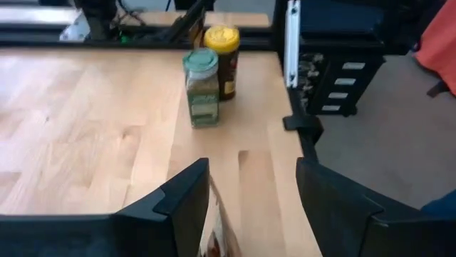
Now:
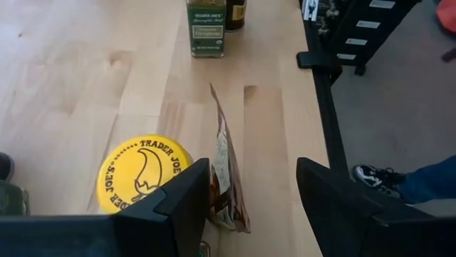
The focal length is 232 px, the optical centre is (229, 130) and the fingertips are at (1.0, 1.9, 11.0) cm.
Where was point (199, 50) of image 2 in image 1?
[197, 122]
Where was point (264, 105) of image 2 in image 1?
[257, 167]
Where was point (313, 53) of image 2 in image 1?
[297, 116]
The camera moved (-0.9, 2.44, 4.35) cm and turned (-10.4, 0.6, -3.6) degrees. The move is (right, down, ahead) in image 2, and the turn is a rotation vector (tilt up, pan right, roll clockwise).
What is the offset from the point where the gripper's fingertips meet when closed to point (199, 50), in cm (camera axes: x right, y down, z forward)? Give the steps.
Match in image 1: (197, 122)
Lens distortion: small
Without the rotation = (197, 122) rotated by (10.4, -0.6, 3.6) degrees = (196, 77)
Shift in y = 77 - 50 = 27 px
Pixels from centre = 77 - 130 = -53 px
Depth = (focal length * move down - pixels from centre * move ahead) / shift = (232 * 2.44 - (-53) * 4.35) / 27 = (566.08 - (-230.55)) / 27 = 796.63 / 27 = 29.5 cm
Right of the camera: about -3.9 cm
Down from the camera: about -10.3 cm
From the fingertips = (right, down, depth) - fingertips = (-3.9, -10.3, 29.5) - (1.0, 1.9, 11.0) = (-4.9, -12.2, 18.5) cm
Would closing now pinch that exact spot? no
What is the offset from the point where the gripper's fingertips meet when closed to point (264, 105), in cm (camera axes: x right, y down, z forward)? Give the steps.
Match in image 1: (257, 167)
Lens distortion: small
Without the rotation = (257, 167) rotated by (10.4, -0.6, 3.6) degrees = (253, 126)
Shift in y = 126 - 105 = 21 px
Pixels from centre = 126 - 130 = -4 px
Depth = (focal length * move down - pixels from centre * move ahead) / shift = (232 * 2.44 - (-4) * 4.35) / 21 = (566.08 - (-17.4)) / 21 = 583.48 / 21 = 27.8 cm
Right of the camera = (x - centre x) * depth / focal length = (264 - 229) * 27.8 / 232 = 4.2 cm
Down from the camera = (y - centre y) * depth / focal length = (105 - 130) * 27.8 / 232 = -3.0 cm
From the fingertips = (right, down, depth) - fingertips = (4.2, -3.0, 27.8) - (1.0, 1.9, 11.0) = (3.2, -4.9, 16.8) cm
Would closing now pinch that exact spot? no
